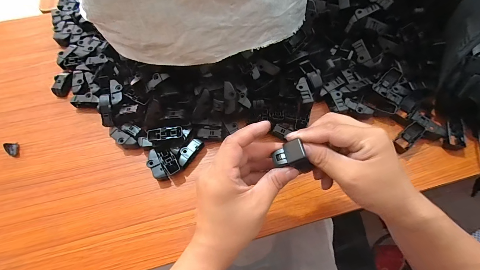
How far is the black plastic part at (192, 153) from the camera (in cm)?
33.0
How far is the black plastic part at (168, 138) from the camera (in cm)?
32.9
